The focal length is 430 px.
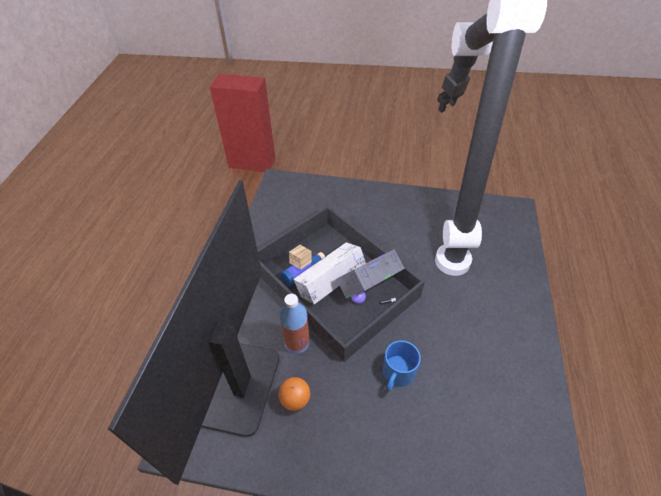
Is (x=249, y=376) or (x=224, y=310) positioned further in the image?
(x=249, y=376)

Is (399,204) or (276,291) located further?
(399,204)

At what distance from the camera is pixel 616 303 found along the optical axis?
2285mm

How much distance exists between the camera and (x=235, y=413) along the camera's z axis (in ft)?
3.34

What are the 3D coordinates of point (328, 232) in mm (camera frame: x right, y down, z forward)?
(-7, -49, 1399)

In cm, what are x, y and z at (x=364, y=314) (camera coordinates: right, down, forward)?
(9.5, 18.4, 119.9)

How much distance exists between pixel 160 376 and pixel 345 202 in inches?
37.30

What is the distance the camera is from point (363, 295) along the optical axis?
1.20m

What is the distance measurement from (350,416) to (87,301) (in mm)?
1878

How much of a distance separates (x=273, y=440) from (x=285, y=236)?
568 millimetres

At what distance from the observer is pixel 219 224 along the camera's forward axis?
80.6cm

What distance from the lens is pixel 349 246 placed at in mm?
1267

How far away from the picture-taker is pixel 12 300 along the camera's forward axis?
2328 mm

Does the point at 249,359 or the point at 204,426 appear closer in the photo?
the point at 204,426

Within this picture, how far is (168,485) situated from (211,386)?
115.6 cm

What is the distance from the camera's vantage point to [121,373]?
2.06 metres

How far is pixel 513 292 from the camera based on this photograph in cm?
124.7
